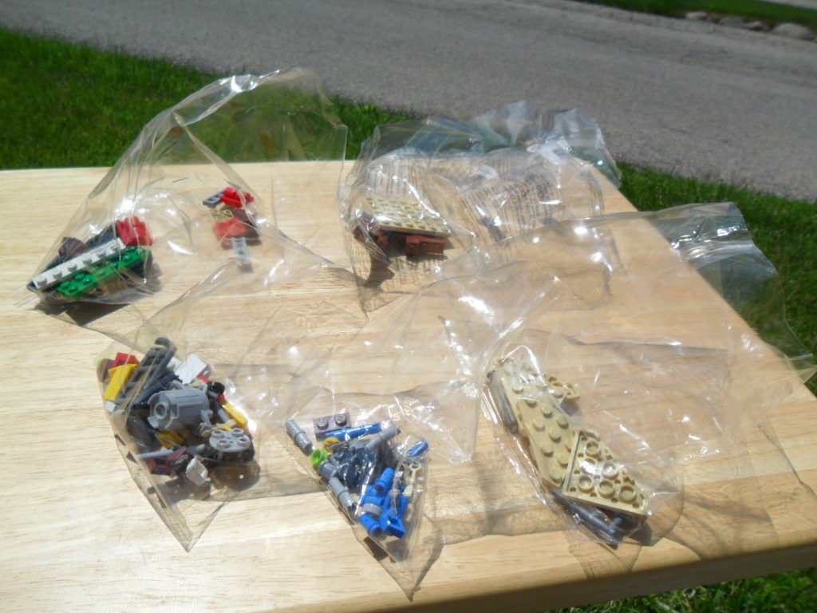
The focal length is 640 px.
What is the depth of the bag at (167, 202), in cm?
34.8
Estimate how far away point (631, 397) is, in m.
0.240
